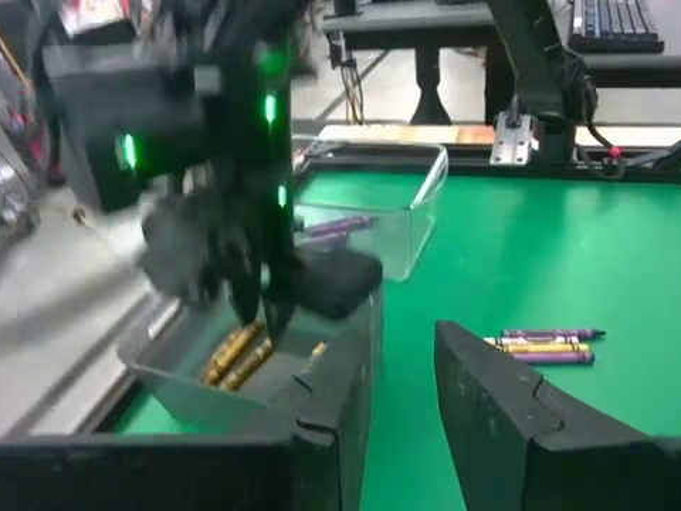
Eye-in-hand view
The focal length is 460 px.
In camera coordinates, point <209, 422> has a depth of 38.4 centimetres.
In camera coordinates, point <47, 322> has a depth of 194.1 centimetres.
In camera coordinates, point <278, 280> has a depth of 31.0 centimetres.
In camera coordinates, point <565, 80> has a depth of 53.3 centimetres.
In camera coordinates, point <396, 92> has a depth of 332.3 centimetres.
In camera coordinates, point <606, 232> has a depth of 51.6 centimetres.
